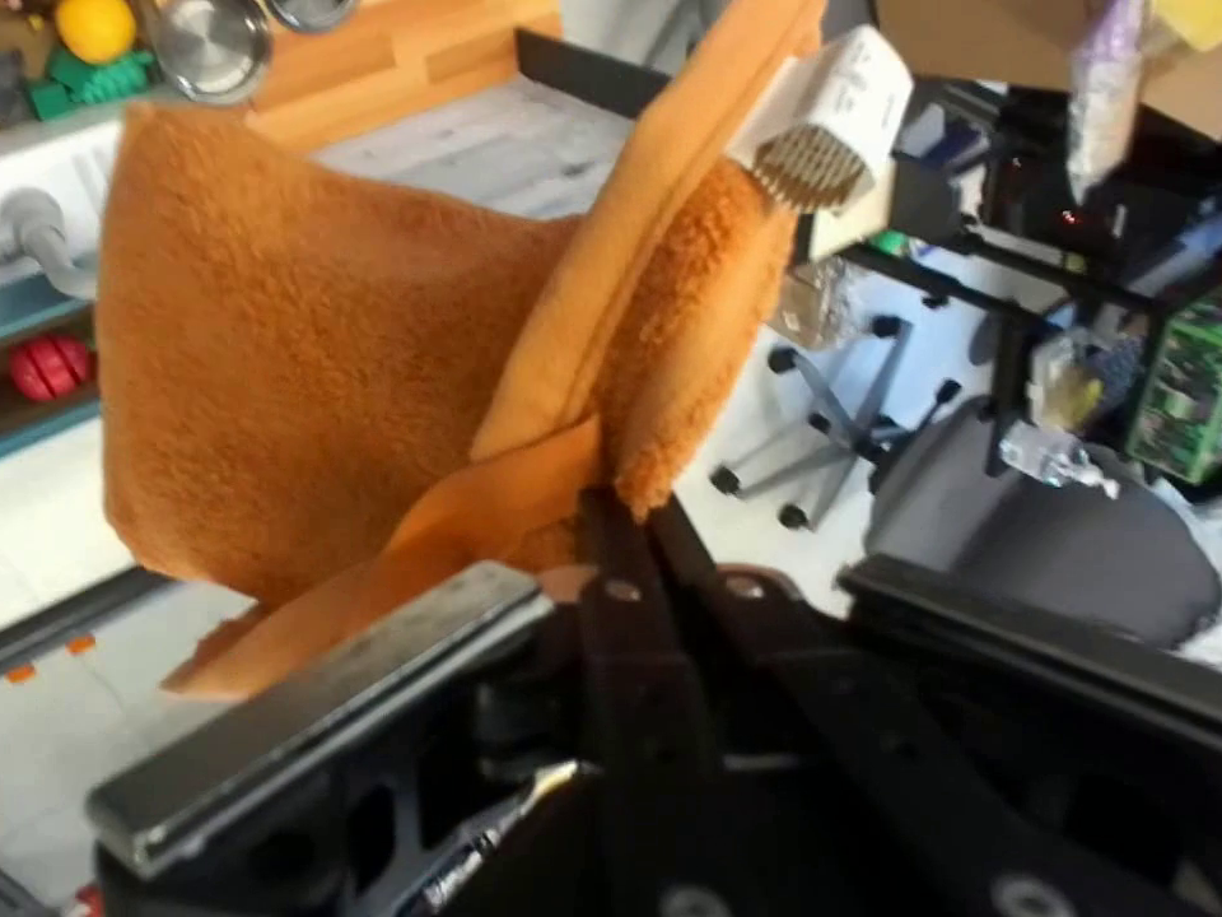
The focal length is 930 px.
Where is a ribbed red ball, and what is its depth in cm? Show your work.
Location: (54, 367)
Edge pixels: (42, 337), (61, 396)
Size in the image = √((61 − 42)² + (396 − 337)²) = 62 px
Physical size ≈ 4.6 cm
Depth = focal length × physical size / size in the image = 930 × 4.6 / 62 = 69.0 cm
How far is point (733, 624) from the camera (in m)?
0.12
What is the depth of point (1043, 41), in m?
1.07
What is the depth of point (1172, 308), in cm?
123.0
